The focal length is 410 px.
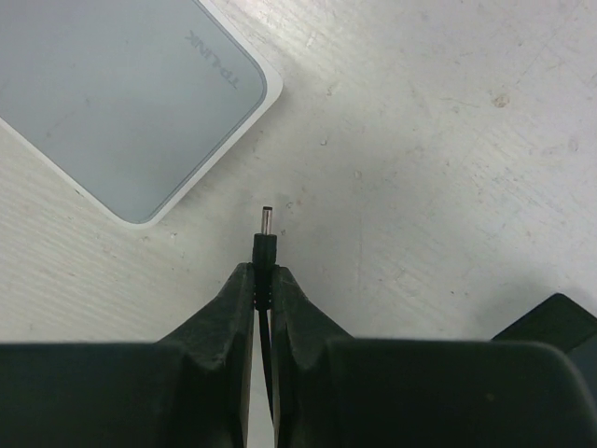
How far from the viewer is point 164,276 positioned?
158mm

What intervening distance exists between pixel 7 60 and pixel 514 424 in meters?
0.165

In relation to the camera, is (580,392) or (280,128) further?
(280,128)

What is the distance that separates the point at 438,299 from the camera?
0.552ft

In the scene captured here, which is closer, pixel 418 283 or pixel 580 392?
pixel 580 392

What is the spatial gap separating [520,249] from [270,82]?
115 mm

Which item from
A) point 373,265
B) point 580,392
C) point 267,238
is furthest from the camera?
point 373,265

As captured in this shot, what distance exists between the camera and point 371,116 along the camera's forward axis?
0.467ft

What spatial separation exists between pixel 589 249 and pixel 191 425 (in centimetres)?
17.3

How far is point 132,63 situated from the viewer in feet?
0.429

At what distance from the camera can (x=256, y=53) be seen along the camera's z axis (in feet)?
0.436

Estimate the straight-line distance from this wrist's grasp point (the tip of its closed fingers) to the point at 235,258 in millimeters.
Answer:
14

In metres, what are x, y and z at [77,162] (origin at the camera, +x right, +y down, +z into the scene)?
(-0.080, -0.022, 0.140)

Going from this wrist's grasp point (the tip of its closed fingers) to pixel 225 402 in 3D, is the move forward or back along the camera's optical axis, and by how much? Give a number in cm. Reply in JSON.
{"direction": "back", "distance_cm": 9.2}

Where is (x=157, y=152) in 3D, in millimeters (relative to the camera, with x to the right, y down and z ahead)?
(-51, -26, 141)

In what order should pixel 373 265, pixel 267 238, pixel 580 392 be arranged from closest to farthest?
pixel 580 392, pixel 267 238, pixel 373 265

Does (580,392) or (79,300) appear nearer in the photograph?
(580,392)

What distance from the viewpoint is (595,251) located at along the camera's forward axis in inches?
6.52

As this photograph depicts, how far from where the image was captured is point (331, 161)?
14.7 centimetres

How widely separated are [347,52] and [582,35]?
0.078 metres

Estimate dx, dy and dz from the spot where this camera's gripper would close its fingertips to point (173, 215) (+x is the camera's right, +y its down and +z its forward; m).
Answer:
(-0.033, -0.021, 0.001)

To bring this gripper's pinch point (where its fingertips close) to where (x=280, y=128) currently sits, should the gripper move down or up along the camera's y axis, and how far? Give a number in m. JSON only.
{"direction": "up", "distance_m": 0.051}

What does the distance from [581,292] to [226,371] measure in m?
0.169

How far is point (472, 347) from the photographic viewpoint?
0.035 m

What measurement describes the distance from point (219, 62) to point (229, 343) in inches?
3.80

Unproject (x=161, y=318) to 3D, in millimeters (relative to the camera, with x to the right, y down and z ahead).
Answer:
(-57, 39, 164)

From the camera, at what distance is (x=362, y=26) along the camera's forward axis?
0.435 ft
